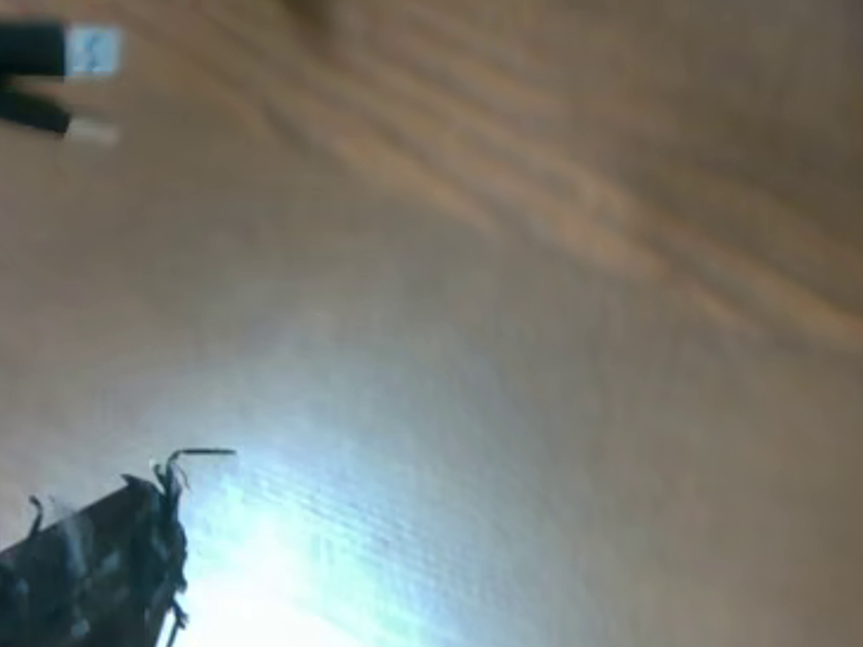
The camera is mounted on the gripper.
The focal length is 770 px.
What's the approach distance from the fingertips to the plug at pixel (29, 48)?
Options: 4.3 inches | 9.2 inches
9.2 inches
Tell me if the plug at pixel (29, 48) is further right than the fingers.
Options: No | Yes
No
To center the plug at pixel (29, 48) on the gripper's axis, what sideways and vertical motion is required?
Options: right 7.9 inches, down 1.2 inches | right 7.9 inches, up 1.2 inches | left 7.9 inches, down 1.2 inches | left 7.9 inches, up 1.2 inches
left 7.9 inches, up 1.2 inches
